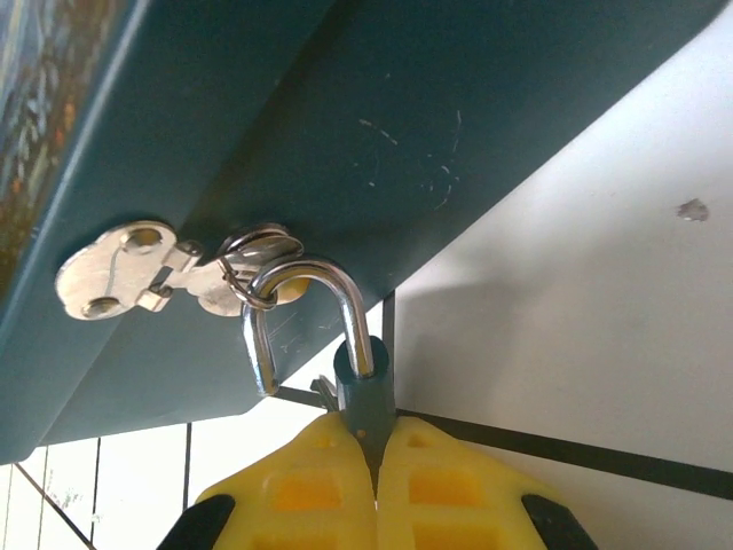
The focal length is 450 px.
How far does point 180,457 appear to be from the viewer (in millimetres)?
177

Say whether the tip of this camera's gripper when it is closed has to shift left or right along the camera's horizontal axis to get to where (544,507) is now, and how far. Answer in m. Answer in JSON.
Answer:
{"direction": "right", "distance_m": 0.022}

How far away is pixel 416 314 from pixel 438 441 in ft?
0.111

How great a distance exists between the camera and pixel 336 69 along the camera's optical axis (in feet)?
0.178

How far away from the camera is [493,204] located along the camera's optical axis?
0.309 feet

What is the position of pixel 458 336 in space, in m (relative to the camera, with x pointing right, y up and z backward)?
(0.020, -0.012, -0.098)

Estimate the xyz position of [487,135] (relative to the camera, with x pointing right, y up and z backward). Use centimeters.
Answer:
(2.0, 2.4, -7.5)

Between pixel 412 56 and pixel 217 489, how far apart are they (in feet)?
0.216

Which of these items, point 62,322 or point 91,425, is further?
point 91,425

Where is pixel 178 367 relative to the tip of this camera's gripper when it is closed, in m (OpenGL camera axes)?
(-0.043, 0.015, -0.005)

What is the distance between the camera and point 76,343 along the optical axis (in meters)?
0.070

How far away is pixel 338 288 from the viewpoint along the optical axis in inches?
3.08

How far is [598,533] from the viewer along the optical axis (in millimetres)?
77

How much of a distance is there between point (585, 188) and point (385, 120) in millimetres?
42

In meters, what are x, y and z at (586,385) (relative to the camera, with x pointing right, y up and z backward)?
(0.039, -0.019, -0.080)

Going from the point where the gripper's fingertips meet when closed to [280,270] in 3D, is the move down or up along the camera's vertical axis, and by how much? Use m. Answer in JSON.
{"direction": "up", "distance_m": 0.036}

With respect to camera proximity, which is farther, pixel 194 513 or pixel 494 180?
pixel 494 180

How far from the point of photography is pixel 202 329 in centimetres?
9.0

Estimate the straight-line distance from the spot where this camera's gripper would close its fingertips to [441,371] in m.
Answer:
0.022

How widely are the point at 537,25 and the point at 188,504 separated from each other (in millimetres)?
186

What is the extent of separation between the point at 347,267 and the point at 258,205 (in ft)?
0.097

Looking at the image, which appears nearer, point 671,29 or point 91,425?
point 671,29

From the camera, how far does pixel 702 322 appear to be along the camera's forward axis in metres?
0.069

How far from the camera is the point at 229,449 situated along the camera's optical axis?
0.154 m

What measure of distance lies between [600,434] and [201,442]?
14.0 centimetres
